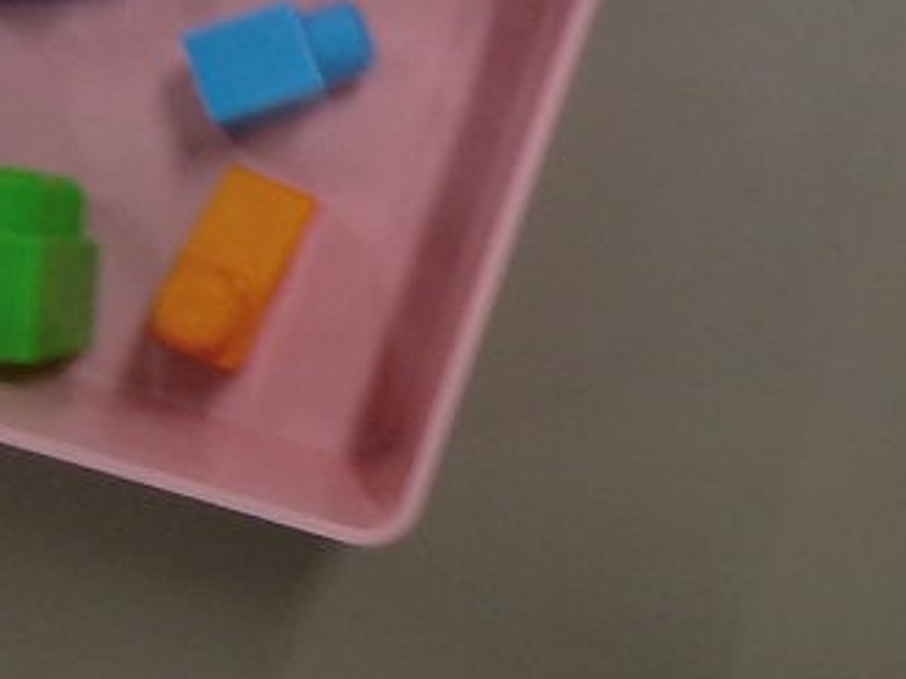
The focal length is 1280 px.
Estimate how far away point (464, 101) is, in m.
0.460
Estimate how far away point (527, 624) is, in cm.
46.6
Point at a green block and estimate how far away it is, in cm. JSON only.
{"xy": [12, 278], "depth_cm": 38.9}
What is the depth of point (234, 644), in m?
0.452
